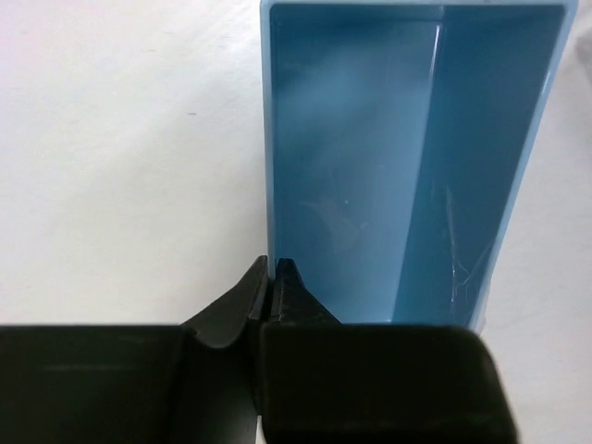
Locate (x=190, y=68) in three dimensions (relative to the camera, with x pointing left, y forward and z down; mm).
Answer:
(54, 196, -85)

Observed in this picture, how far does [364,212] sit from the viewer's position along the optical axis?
0.688 ft

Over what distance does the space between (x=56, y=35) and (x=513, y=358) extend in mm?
345

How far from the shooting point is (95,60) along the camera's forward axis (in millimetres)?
200

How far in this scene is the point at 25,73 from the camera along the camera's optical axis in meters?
0.207

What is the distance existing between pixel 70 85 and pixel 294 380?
9.29 inches

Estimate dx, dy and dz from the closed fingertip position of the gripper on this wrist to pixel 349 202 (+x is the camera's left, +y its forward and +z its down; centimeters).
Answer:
(-3.9, 5.7, -3.0)

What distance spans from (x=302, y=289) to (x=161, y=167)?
150mm

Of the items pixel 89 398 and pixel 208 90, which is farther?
pixel 208 90

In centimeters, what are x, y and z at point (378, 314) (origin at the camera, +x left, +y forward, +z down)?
(-5.9, 24.0, 5.8)

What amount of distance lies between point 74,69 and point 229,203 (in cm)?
11.5

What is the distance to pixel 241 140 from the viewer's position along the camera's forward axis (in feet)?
0.683

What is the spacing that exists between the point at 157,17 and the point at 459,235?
19.4 cm

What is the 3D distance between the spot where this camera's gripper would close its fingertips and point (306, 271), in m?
0.076

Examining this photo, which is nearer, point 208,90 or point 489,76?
point 489,76

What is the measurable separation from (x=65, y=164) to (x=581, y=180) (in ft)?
0.992

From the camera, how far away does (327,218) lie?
8.26 inches

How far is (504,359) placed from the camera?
246mm

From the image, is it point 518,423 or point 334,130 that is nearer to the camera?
point 334,130

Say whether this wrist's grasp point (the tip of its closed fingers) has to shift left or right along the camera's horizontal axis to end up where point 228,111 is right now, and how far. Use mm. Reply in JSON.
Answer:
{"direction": "left", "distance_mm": 29}

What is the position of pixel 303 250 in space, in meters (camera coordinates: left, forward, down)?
(-0.009, 0.217, 0.015)

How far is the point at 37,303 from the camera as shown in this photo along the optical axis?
0.272 m

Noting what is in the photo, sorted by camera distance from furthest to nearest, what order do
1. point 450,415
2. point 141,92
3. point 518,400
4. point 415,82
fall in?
point 518,400, point 141,92, point 415,82, point 450,415

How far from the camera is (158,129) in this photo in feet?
0.693

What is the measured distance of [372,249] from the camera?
220 mm

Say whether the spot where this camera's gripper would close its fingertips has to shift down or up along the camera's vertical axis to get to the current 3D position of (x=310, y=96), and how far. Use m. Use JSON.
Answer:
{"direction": "up", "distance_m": 0.082}

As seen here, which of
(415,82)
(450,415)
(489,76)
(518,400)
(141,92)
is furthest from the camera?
(518,400)
